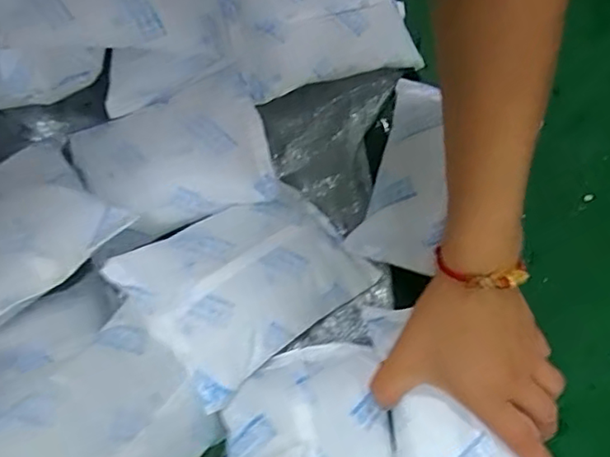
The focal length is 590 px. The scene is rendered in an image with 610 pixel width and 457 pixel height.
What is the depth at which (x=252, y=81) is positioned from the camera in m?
0.455

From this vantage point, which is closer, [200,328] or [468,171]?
[468,171]

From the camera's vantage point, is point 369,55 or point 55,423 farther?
point 369,55

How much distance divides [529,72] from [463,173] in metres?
0.067

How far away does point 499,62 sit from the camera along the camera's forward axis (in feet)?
0.990

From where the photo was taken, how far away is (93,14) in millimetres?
405

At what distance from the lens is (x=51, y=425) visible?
13.02 inches

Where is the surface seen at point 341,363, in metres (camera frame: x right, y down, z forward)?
(0.026, 0.093, 0.410)

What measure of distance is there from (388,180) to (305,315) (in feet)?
0.401

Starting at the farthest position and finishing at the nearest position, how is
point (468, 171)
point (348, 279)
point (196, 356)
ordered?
point (348, 279), point (196, 356), point (468, 171)

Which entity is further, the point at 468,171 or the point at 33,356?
the point at 33,356

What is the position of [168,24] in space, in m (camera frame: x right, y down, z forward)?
(-0.100, -0.150, 0.429)

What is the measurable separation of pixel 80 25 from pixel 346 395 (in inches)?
12.14

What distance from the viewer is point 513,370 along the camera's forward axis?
14.30 inches

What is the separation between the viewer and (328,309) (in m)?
0.436

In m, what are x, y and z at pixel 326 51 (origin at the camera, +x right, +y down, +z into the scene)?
(0.017, -0.140, 0.456)

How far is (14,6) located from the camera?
409 millimetres

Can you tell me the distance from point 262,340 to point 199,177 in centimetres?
12.0

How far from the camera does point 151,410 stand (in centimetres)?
36.3

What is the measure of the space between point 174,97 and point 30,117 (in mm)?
134

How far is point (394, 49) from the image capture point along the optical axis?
482mm

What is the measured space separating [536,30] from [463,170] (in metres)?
0.086

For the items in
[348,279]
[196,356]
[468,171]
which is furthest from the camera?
[348,279]
